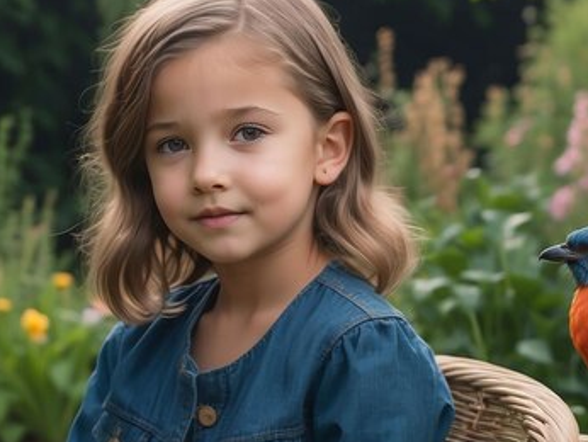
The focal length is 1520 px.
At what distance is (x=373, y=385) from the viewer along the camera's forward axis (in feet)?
6.64

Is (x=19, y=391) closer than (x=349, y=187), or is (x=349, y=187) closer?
(x=349, y=187)

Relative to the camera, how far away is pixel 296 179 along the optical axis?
2210 millimetres

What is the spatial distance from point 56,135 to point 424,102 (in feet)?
12.5

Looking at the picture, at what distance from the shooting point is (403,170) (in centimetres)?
745

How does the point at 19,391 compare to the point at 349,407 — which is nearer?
the point at 349,407

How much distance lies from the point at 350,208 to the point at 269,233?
21 cm

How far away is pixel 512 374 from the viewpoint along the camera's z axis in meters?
2.27

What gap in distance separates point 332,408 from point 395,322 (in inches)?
6.7

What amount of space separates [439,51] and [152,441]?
34.9ft

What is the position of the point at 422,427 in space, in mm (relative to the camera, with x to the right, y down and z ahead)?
(172, 276, 2031)

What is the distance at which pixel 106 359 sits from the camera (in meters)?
2.48

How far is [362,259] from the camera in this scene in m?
2.30

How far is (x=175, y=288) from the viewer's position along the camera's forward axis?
252 cm

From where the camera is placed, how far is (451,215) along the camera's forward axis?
21.5 feet

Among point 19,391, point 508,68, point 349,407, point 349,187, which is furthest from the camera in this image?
point 508,68

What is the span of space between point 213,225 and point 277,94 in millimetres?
214

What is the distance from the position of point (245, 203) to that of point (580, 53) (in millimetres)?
8355

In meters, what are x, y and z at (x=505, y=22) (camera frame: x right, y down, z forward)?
(1.78, -1.67, 12.94)

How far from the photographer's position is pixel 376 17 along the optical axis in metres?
12.3

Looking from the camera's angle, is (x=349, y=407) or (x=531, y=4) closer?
(x=349, y=407)

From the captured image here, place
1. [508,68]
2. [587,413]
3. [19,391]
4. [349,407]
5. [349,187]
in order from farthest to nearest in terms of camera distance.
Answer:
[508,68], [19,391], [587,413], [349,187], [349,407]

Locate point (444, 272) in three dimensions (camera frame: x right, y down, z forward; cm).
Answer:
(46, 16, 469)
